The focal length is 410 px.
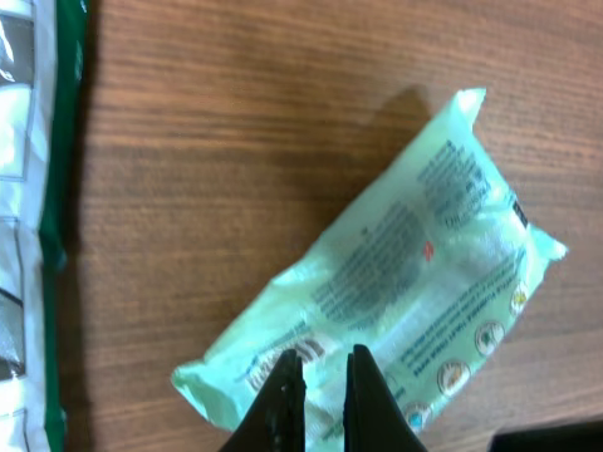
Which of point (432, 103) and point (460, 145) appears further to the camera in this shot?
point (432, 103)

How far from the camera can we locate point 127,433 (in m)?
0.13

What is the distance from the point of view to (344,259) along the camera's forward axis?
0.12 meters

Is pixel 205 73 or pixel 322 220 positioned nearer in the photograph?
pixel 205 73

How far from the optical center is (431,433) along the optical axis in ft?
0.58

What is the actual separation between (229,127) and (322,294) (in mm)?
57

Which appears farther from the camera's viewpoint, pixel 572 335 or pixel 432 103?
pixel 572 335

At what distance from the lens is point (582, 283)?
19.3 centimetres

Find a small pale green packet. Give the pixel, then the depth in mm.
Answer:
(400, 289), 127 mm

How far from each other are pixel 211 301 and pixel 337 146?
0.211ft

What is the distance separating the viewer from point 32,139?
9.6cm

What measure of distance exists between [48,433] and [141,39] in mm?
106

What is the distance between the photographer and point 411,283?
0.417ft

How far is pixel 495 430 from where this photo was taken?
0.19m

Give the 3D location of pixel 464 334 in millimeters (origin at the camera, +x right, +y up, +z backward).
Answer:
(55, -37, -133)

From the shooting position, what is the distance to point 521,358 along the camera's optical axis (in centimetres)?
18.8

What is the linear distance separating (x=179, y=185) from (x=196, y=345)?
51 mm

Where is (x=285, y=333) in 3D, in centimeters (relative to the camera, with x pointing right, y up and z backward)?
(-0.4, -3.1, -12.0)
